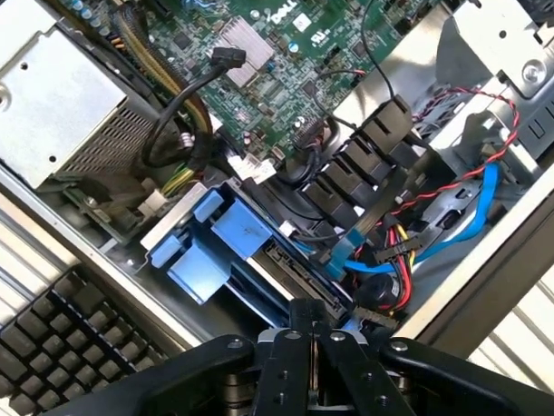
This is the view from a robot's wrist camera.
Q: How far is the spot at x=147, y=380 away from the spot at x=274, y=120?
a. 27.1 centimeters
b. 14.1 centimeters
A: a. 27.1 centimeters
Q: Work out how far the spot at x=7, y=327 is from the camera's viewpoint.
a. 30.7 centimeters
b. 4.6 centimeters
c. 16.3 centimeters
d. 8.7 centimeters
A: a. 30.7 centimeters
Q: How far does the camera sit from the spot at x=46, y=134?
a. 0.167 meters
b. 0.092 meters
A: a. 0.167 meters
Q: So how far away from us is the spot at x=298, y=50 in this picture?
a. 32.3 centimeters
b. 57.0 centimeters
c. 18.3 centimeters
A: a. 32.3 centimeters
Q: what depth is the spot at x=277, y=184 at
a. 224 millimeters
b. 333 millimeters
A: b. 333 millimeters
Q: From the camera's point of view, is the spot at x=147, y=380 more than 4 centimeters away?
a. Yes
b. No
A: a. Yes
